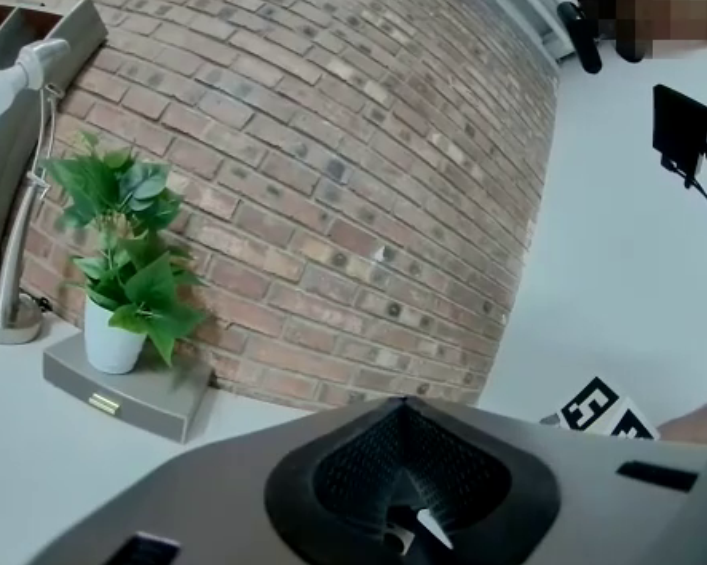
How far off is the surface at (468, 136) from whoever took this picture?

It's about 0.606 m away.

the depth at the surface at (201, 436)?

Estimated at 0.316 m.

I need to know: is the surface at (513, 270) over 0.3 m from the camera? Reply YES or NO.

YES

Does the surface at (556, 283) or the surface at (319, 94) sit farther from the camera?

The surface at (556, 283), it's more distant.

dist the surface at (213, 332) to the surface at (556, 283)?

~0.940 m

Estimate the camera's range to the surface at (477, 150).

I'd say 0.622 m.

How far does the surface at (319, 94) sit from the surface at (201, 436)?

My estimate is 0.690 m.

